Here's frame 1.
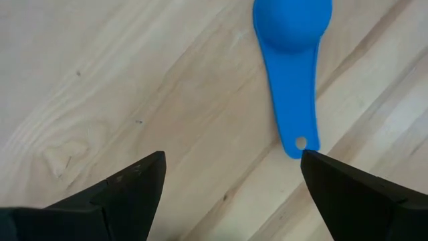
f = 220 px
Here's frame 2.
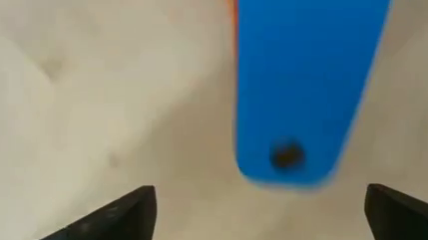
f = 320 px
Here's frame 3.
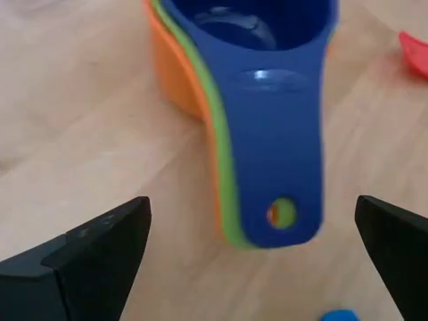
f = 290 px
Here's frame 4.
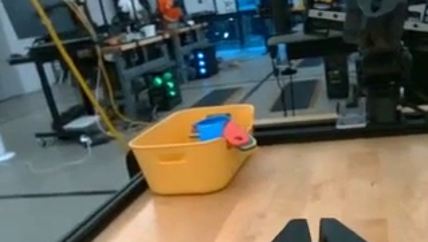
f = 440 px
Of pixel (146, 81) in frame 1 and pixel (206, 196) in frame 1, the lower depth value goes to pixel (146, 81) in frame 1.
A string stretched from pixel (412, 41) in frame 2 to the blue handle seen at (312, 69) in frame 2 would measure 0.087 m.
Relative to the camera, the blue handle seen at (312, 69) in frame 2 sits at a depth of 0.079 m.
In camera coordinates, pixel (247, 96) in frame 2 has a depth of 0.085 m.
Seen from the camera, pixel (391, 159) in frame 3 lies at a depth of 0.164 m.
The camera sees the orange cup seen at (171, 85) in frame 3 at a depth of 0.149 m.
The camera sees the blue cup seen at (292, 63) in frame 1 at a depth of 0.157 m.
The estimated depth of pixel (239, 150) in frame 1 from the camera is 0.166 m.
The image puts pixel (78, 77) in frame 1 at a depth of 0.135 m.
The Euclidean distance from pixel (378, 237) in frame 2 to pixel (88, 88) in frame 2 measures 0.135 m.
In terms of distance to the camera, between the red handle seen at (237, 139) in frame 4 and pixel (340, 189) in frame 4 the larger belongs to the red handle seen at (237, 139) in frame 4.
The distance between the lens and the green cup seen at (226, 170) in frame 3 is 0.090 m.
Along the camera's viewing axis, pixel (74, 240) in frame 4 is 0.533 m out.
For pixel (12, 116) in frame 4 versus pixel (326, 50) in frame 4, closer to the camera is pixel (326, 50) in frame 4.
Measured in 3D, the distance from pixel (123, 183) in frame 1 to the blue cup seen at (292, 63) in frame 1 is 0.138 m.
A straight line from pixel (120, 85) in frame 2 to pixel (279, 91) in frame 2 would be 0.093 m long.
